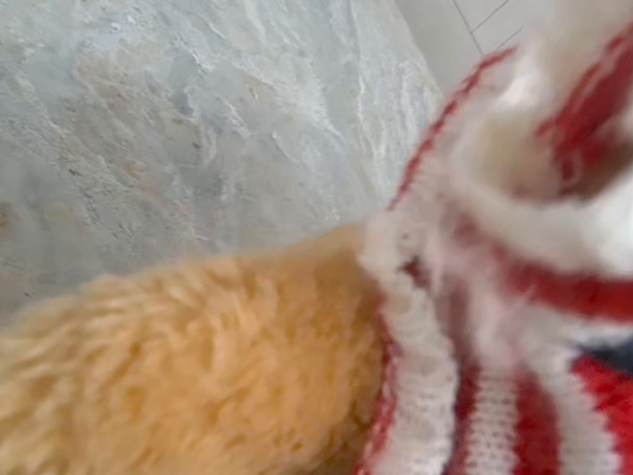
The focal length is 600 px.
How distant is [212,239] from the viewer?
364 mm

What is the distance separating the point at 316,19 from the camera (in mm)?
584

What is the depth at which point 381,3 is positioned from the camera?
713mm

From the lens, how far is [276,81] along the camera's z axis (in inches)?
19.20

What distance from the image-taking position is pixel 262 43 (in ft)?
1.65

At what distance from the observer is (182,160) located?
37.9cm

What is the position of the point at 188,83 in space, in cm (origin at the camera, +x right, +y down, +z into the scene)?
(-8.3, -9.4, 41.7)

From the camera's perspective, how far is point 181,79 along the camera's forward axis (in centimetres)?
41.5

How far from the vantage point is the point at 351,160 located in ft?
1.66

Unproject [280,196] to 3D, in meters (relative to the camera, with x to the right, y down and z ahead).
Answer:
(-0.023, -0.024, 0.424)

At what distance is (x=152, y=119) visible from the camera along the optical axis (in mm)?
379

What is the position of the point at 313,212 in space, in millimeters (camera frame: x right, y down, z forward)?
(0, -14, 439)
